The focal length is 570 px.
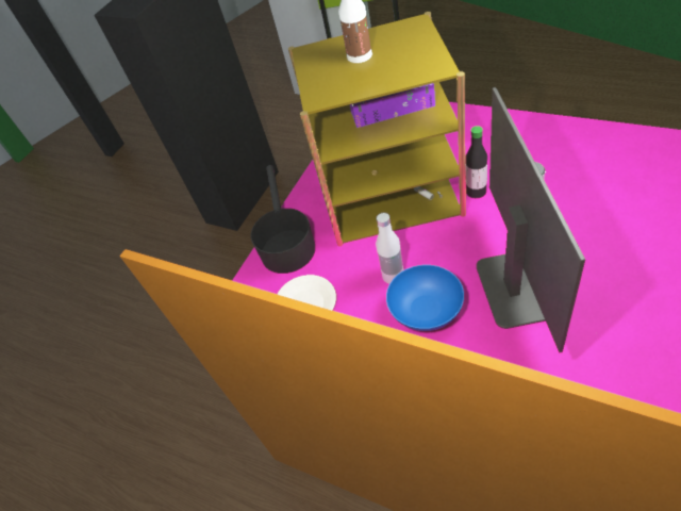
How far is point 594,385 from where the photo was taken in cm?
124.6

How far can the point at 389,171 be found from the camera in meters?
1.559

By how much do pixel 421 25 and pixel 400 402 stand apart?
0.927 m

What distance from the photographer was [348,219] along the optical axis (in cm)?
168.5

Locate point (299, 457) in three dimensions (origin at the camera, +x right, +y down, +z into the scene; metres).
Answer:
(-0.144, 0.708, 1.984)

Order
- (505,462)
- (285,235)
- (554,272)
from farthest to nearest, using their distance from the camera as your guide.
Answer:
(285,235), (505,462), (554,272)

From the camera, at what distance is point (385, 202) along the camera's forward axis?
1701 millimetres

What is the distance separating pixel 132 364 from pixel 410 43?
1.948 m

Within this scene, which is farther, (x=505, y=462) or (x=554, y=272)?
(x=505, y=462)

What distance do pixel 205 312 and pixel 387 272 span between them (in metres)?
0.482

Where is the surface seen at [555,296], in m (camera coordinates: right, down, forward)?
(0.429, 0.082, 1.125)

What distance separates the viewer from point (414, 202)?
1.680 meters

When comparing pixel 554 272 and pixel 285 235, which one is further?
pixel 285 235

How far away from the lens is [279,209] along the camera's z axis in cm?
163.9

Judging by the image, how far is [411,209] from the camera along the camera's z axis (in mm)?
1666

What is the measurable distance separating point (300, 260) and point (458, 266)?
0.433 meters

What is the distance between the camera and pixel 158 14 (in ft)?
7.199

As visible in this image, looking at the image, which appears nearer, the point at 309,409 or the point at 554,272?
the point at 554,272

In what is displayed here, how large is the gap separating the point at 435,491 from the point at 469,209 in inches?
31.67

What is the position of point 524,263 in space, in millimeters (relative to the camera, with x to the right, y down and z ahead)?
(428, 19, 1317)

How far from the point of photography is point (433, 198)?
167.7cm

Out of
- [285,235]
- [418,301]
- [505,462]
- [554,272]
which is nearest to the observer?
[554,272]

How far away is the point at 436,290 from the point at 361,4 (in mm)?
714
